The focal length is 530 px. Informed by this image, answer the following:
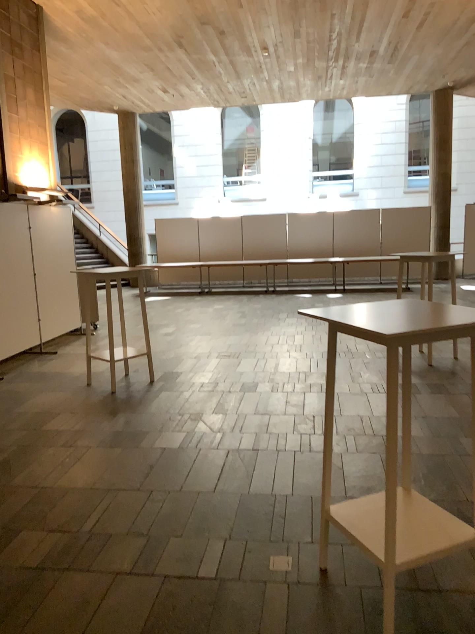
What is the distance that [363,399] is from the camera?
15.1 ft

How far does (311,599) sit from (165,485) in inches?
50.0

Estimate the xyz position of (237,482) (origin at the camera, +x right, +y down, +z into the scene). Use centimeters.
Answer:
(1, 105, 321)

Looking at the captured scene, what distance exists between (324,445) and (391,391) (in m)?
0.48

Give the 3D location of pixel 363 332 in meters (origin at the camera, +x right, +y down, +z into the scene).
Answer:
(0.48, 0.08, 2.00)

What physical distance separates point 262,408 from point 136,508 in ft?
5.74

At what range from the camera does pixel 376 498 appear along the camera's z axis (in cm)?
250

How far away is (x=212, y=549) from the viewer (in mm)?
2549

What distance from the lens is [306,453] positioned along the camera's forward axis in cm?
361

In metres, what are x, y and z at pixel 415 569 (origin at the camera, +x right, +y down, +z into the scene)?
(0.76, 1.10, 2.25)

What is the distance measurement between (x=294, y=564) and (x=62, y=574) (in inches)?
41.5

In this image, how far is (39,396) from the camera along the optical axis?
16.4 ft

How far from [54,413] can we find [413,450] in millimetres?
2911

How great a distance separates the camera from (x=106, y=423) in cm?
428

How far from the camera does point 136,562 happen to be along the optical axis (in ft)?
8.12

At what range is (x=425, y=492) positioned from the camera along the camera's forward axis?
3014 mm

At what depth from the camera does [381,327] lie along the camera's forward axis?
198 cm

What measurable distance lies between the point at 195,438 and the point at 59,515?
1230mm
